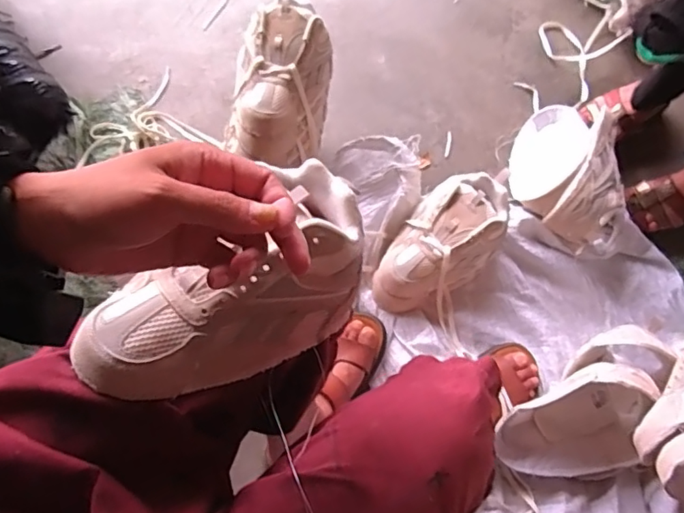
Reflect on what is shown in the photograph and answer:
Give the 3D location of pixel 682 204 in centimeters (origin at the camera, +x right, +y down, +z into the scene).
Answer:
(57.3, -8.6, 88.9)

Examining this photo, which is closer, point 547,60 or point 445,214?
point 445,214

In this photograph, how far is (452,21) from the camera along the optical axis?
109.9 centimetres

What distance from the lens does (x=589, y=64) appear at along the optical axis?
102.1 centimetres

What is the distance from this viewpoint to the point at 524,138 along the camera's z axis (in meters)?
1.017

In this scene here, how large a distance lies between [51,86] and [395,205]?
2.063 feet

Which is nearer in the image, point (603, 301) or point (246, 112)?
point (246, 112)

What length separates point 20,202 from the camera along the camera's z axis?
0.262m

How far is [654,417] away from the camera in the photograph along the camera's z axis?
2.137ft

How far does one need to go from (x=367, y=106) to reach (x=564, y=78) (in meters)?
0.396

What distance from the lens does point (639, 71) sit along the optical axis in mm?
986

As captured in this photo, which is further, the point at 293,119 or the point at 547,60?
the point at 547,60

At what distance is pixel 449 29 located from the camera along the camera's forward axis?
1091mm

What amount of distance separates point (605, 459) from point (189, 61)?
1.012m

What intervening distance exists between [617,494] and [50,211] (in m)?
0.821

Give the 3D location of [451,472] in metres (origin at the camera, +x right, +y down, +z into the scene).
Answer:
(0.070, 0.137, 0.337)

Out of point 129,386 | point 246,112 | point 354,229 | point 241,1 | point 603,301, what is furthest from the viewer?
point 241,1

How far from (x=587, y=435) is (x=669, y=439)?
0.152 meters

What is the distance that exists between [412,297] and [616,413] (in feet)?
1.130

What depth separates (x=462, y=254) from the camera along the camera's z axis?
830 millimetres

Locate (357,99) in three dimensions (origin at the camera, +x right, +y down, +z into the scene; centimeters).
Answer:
(2.9, -30.2, 101.8)

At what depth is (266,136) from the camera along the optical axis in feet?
2.529

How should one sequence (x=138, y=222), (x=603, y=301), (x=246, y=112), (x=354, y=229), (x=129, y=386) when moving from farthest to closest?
(x=603, y=301)
(x=246, y=112)
(x=354, y=229)
(x=129, y=386)
(x=138, y=222)
